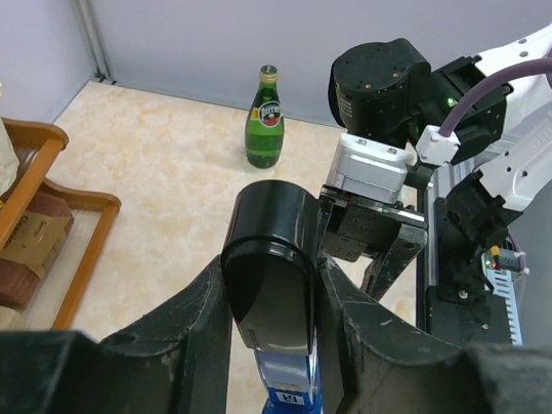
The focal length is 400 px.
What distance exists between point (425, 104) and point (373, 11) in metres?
0.45

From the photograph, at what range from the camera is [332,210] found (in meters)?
0.30

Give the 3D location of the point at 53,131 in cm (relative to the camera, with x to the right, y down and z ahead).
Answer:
(-28.9, -9.8, 51.5)

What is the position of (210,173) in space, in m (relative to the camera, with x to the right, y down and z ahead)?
(-0.118, -0.060, 0.719)

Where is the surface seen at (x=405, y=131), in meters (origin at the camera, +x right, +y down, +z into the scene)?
(0.106, -0.062, 0.331)

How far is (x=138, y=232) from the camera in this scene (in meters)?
0.63

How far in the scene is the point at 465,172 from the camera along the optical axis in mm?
761

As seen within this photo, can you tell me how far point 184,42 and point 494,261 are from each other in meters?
0.71

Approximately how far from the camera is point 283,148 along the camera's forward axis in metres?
0.77

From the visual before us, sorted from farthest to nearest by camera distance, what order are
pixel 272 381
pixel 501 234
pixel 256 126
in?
pixel 256 126 → pixel 501 234 → pixel 272 381

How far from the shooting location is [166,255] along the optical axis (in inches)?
24.03

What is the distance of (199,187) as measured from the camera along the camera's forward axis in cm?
69.9

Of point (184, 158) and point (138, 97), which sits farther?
point (138, 97)

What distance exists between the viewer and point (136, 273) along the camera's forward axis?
1.930 ft

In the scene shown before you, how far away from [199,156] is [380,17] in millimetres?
404

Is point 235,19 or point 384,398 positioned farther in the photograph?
point 235,19

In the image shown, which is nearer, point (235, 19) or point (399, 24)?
point (399, 24)

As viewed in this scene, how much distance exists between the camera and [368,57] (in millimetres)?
309

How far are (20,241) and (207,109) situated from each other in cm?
44.0

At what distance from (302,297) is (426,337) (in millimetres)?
47

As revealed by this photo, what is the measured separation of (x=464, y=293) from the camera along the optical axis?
59.0 centimetres

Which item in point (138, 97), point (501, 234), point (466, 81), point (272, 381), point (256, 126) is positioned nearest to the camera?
point (272, 381)

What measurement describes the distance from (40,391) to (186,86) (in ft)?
3.07
